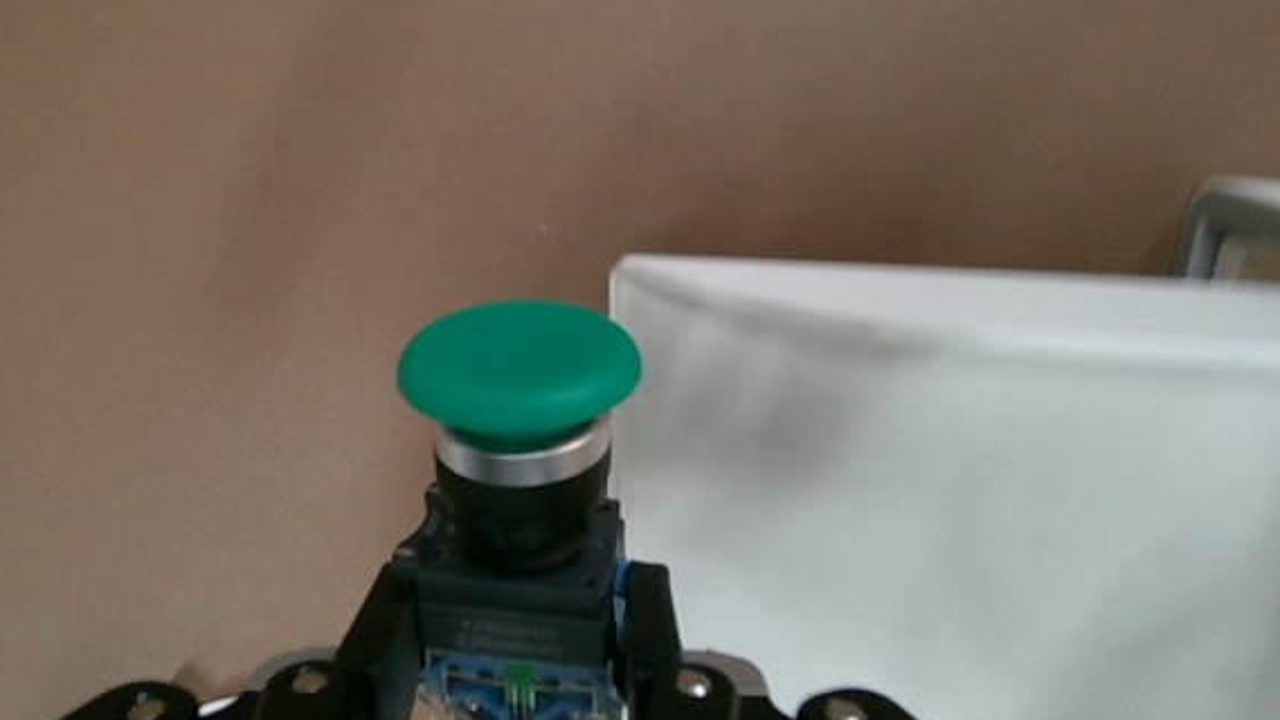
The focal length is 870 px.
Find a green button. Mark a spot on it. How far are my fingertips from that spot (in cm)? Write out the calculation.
Where the fingertips would meet: at (528, 617), depth ≈ 16.4 cm
Green button: at (514, 374), depth ≈ 13.5 cm
Forward = object depth - fingertip depth = 13.5 - 16.4 = -2.9 cm
Right of the fingertips ≈ 0.0 cm
Down from the fingertips ≈ -4.8 cm
Total distance = √(forward² + right² + down²) = √((-2.9)² + 0.0² + (-4.8)²) = 5.6 cm
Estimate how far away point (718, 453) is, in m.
0.252
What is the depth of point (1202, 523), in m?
0.236
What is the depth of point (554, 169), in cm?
32.8
